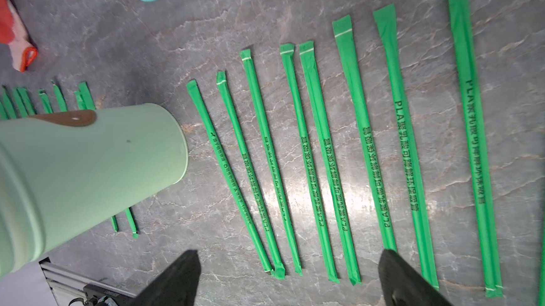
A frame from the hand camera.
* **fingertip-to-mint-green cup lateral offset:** 171 mm to the left
